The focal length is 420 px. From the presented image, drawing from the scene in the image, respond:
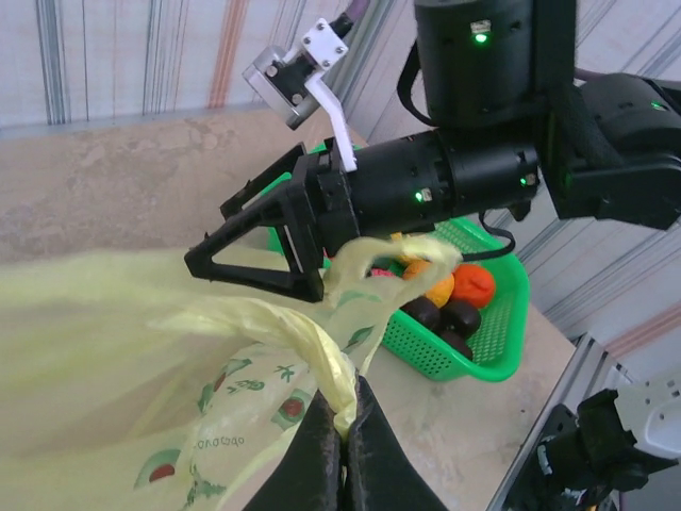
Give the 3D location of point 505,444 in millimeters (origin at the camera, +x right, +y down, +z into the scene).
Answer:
(220, 248, 534)

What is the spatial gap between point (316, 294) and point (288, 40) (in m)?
0.70

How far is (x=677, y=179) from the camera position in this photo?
0.19 meters

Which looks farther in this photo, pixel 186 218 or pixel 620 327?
pixel 620 327

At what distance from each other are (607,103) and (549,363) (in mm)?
568

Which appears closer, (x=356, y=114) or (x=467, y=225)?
(x=467, y=225)

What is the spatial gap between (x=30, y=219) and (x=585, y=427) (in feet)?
2.22

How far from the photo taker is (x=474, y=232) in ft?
2.13

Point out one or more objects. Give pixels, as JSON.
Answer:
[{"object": "basket", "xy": [468, 357]}, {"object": "bag", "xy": [128, 352]}]

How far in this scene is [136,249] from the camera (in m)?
0.49

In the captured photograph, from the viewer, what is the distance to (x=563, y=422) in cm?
58.6

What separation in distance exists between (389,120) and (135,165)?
536mm

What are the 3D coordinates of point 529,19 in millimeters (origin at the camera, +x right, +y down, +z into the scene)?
(84, -101, 178)

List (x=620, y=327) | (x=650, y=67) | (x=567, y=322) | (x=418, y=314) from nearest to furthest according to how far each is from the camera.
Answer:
(x=418, y=314), (x=650, y=67), (x=620, y=327), (x=567, y=322)

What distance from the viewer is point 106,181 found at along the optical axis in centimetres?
54.2

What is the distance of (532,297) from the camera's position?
0.81 meters

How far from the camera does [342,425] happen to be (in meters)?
0.07

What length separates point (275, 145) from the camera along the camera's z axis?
74.5cm
